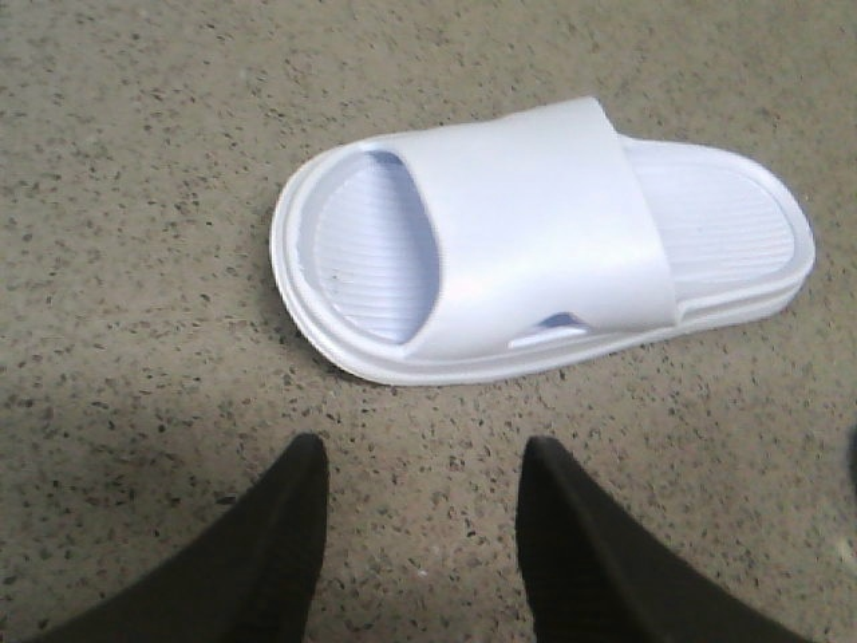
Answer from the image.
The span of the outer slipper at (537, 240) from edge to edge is 0.09 metres.
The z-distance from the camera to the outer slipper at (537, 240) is 0.21 metres.
